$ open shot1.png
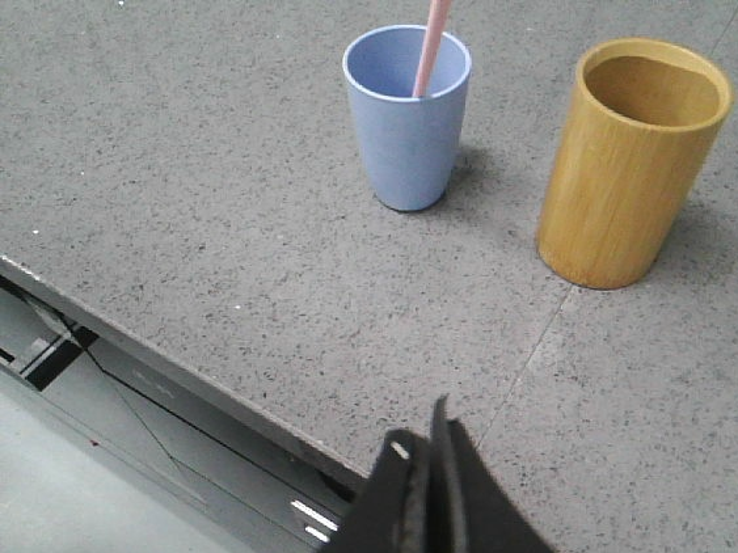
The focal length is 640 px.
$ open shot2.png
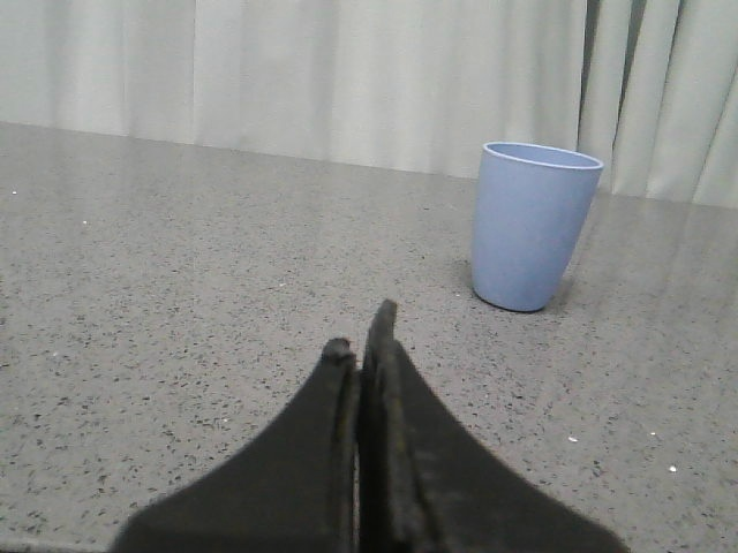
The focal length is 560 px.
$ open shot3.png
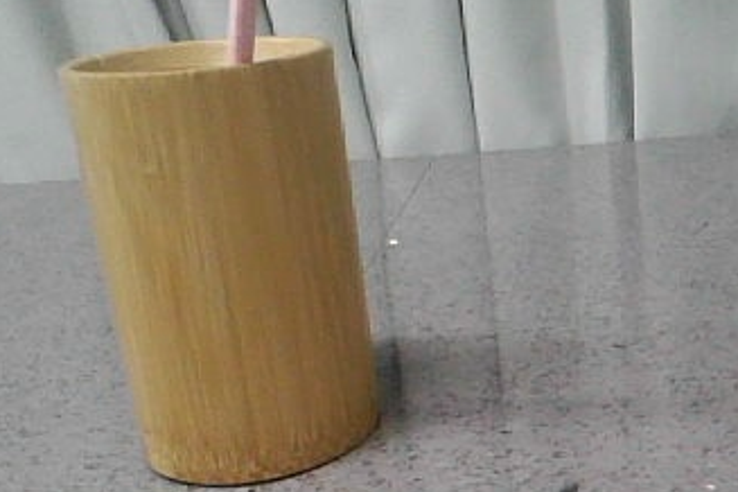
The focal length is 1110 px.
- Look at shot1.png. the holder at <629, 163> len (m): 0.149
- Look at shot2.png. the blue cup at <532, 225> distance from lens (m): 0.360
